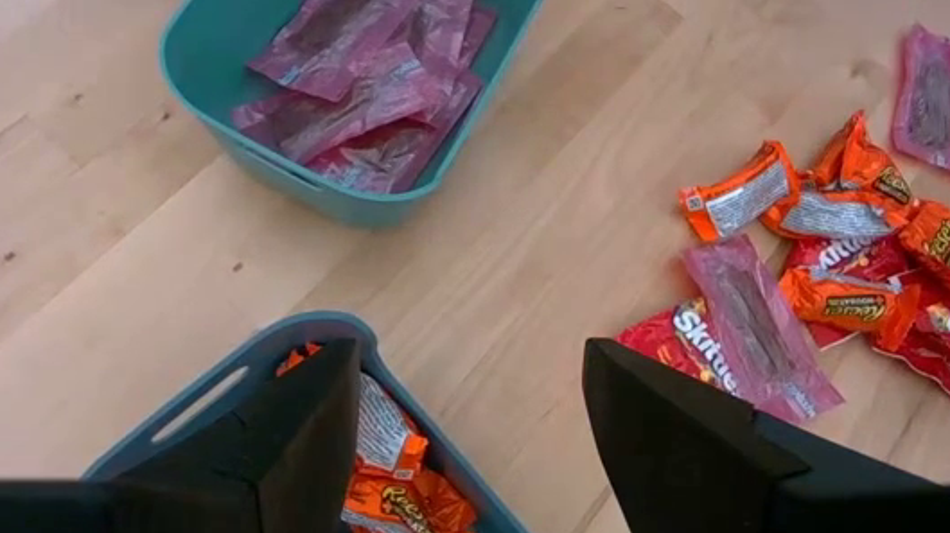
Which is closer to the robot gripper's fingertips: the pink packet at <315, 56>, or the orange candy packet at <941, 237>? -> pink packet
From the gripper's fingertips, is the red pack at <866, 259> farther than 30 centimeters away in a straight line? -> Yep.
